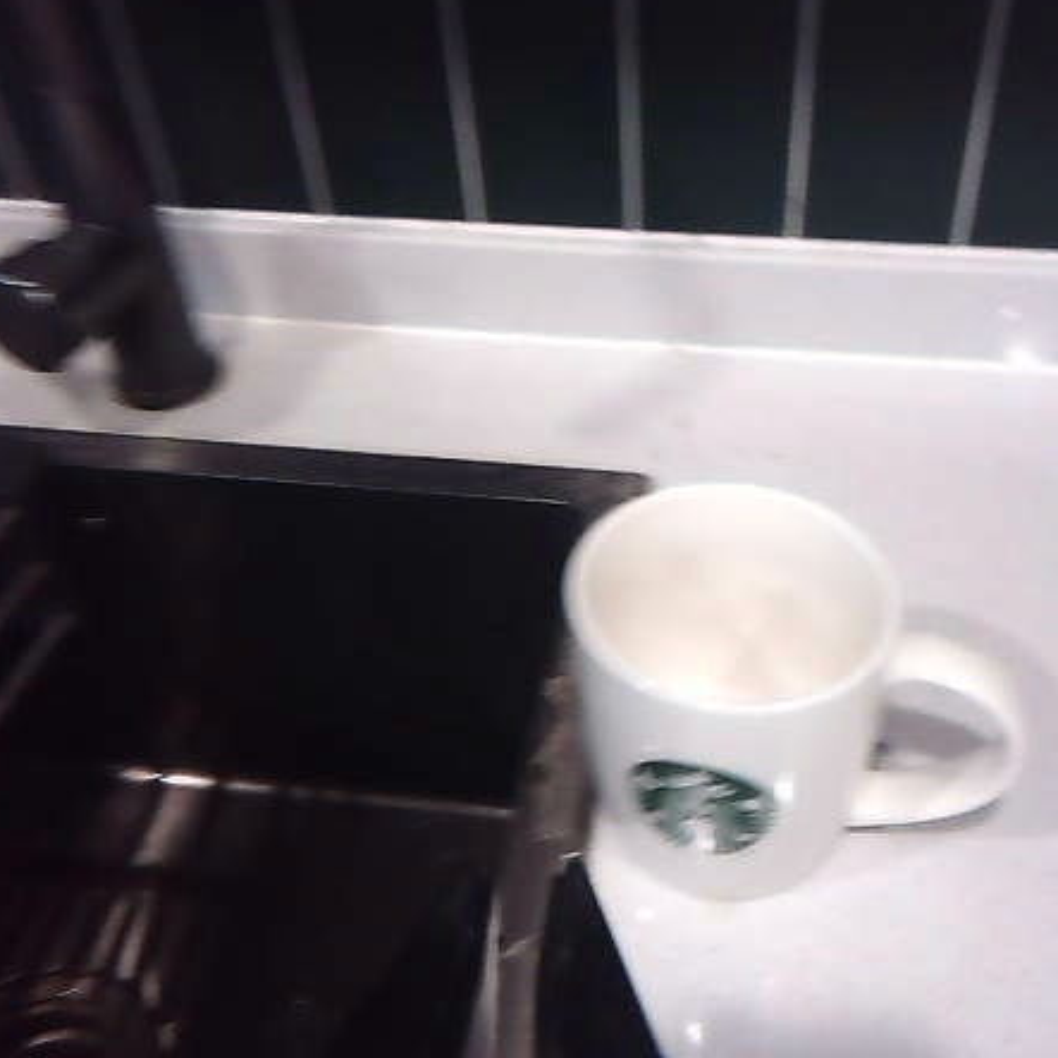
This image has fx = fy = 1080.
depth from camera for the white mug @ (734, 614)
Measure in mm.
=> 327 millimeters
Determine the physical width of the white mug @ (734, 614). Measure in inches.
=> 4 inches
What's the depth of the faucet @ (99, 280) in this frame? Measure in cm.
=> 44 centimeters
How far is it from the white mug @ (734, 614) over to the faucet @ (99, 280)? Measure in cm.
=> 30 centimeters
